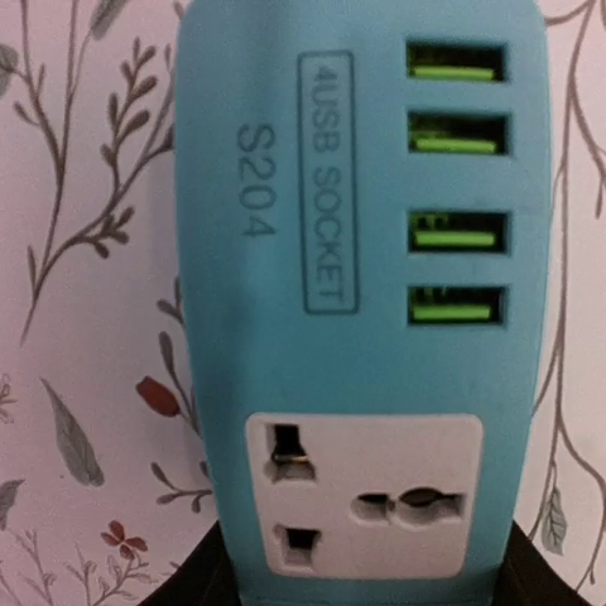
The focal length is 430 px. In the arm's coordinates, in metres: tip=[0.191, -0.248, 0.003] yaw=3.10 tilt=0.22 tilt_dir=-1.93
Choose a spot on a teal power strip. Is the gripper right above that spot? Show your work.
Teal power strip: pixel (362, 139)
Going straight down, the gripper lands at: (364, 520)
Error right in the picture ≈ -0.002 m
Error up in the picture ≈ 0.080 m
Picture right, in the arm's axes = (cos(yaw), sin(yaw)) = (cos(3.10), sin(3.10)) = (-0.999, 0.042)
Picture up, in the arm's axes = (-sin(yaw), cos(yaw)) = (-0.042, -0.999)
Move = error right × picture right + error up × picture up = -0.002 × (-0.999, 0.042) + 0.080 × (-0.042, -0.999) = (-0.001, -0.080) m
New position = tip + move = (0.191, -0.248) + (-0.001, -0.080) = (0.190, -0.328) m
Distance to move = √((-0.001)² + (-0.080)²) = 0.080 m
Lined up (within 0.02 m)? 0.080 ≥ 0.02, so no
